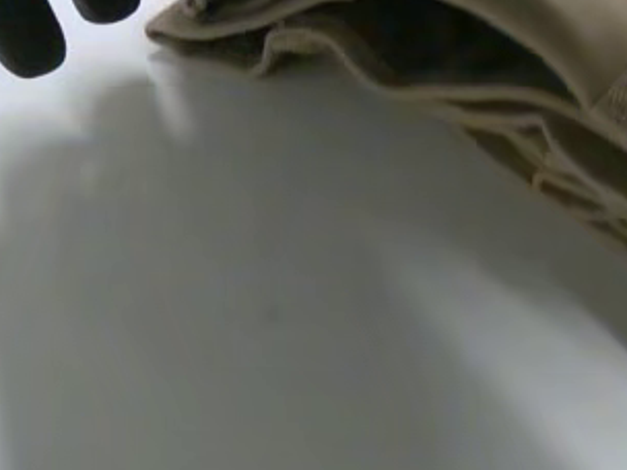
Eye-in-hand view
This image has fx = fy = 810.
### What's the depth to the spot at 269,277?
Roughly 0.298 m.

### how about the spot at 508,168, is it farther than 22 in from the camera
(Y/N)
N

